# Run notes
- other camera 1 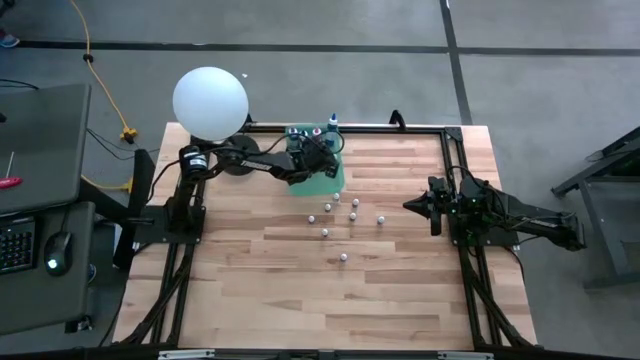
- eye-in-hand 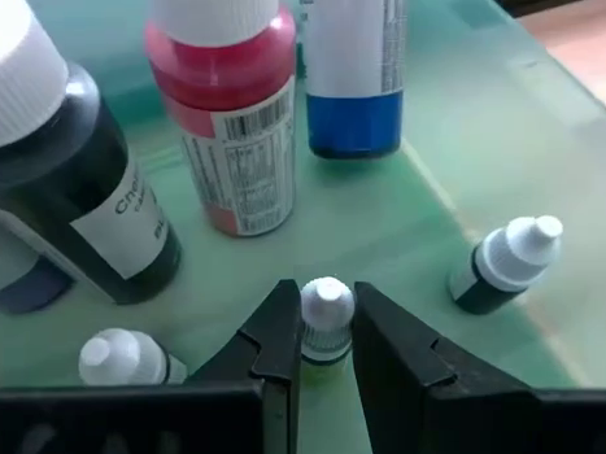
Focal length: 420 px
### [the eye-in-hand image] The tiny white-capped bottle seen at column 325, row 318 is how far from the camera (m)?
About 0.095 m.

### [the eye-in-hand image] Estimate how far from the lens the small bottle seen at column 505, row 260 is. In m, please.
About 0.116 m from the camera.

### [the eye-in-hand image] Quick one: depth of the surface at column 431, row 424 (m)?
It's roughly 0.059 m from the lens.

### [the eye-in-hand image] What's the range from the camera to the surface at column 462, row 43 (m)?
Around 0.207 m.

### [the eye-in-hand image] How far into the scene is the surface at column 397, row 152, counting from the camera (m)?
Roughly 0.178 m.

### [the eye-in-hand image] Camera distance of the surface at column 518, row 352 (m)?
Looks like 0.141 m.

